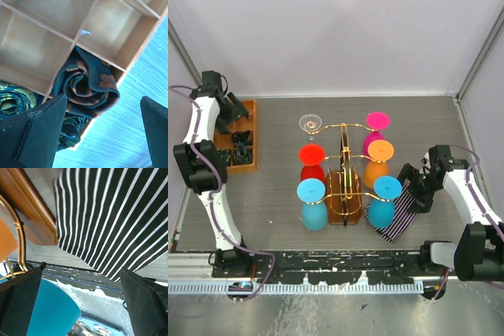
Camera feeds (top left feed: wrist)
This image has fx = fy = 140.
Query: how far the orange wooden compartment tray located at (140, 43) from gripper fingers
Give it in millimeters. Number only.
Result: 103
